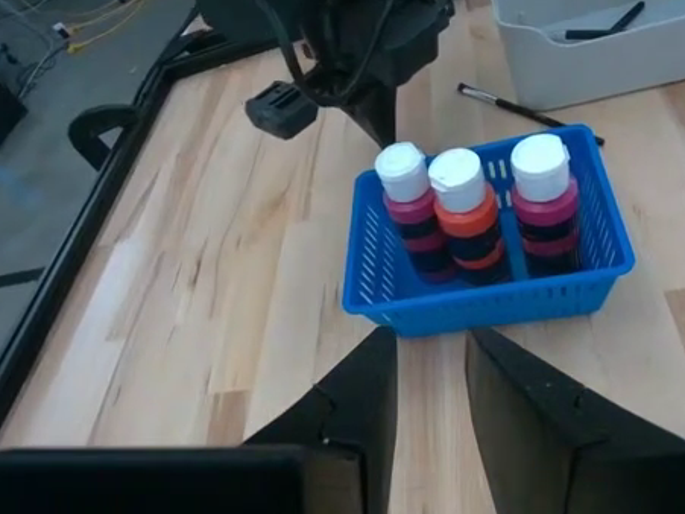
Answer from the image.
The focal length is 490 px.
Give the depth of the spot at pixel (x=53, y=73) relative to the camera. 144.6 inches
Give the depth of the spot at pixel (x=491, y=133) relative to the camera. 15.7 inches
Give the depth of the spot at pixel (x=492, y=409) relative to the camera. 3.2 inches
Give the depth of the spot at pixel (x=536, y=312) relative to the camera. 10.6 inches
